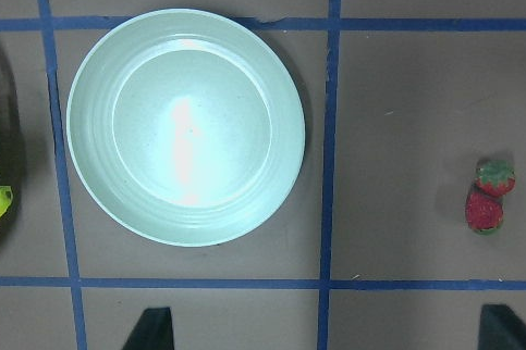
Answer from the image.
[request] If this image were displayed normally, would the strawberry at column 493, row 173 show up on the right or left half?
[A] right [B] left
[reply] A
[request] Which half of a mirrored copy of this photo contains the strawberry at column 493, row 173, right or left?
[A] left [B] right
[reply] A
